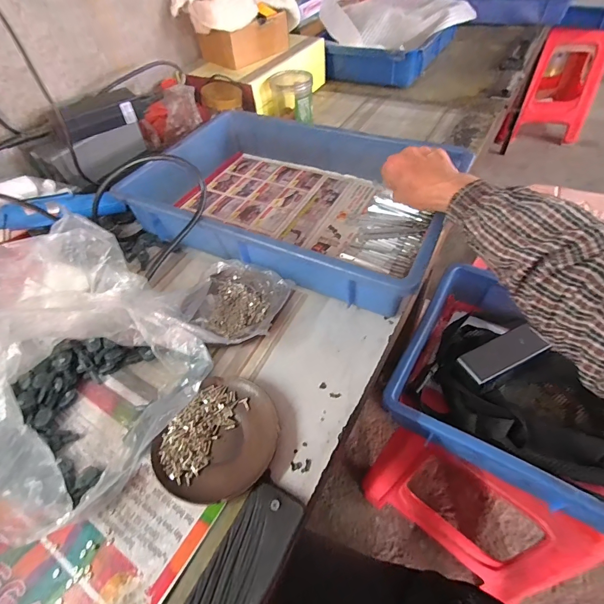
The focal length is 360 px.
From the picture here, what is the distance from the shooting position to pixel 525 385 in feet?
1.76

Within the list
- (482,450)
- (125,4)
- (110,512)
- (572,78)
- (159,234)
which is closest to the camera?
(110,512)

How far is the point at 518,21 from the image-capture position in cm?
111.9

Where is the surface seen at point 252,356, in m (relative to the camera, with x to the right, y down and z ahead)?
(-0.056, 0.062, 0.408)

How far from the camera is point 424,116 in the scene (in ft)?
2.42

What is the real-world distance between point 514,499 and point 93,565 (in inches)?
19.47

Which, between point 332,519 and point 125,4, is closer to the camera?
point 125,4

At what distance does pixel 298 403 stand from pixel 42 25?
65.8 cm

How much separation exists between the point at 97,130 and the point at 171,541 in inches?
22.82

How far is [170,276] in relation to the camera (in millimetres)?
495

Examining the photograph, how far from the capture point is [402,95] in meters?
0.83

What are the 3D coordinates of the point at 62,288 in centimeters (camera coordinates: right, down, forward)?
(-28.5, -1.6, 42.5)

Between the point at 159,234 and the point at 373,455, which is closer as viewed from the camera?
the point at 159,234

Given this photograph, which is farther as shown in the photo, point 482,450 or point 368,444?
point 368,444

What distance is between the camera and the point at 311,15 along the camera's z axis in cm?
85.9

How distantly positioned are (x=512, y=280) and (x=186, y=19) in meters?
0.80

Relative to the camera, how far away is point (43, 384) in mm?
373

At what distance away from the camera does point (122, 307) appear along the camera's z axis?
35.3 cm

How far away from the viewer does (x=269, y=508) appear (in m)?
0.29

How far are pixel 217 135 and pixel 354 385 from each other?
495 mm

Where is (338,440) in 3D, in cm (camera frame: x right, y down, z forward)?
(3.4, 13.1, 33.9)

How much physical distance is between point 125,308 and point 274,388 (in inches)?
6.68

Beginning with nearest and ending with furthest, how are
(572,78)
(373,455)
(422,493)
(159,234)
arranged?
(159,234)
(422,493)
(373,455)
(572,78)
